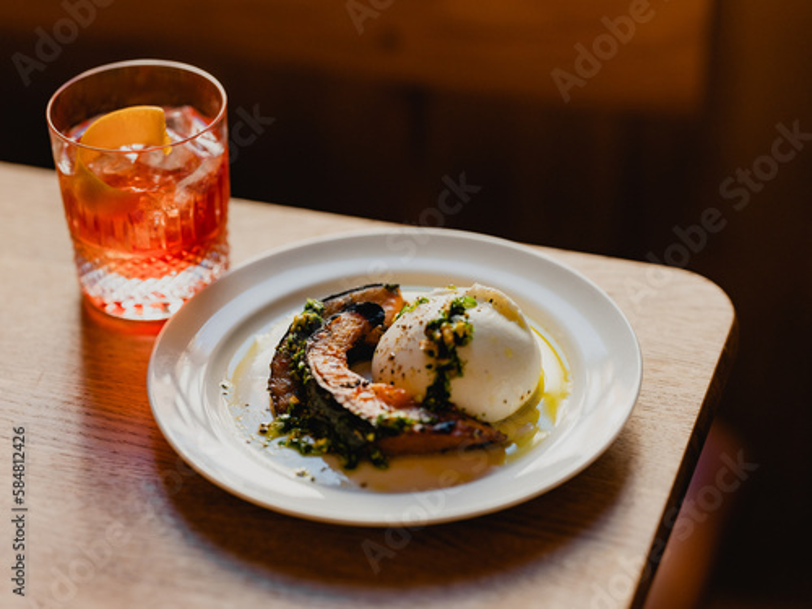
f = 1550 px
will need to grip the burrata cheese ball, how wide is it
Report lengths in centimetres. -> 7.1
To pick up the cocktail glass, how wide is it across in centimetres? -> 8.1
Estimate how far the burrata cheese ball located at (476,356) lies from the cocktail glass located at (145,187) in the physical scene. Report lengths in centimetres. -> 18.7
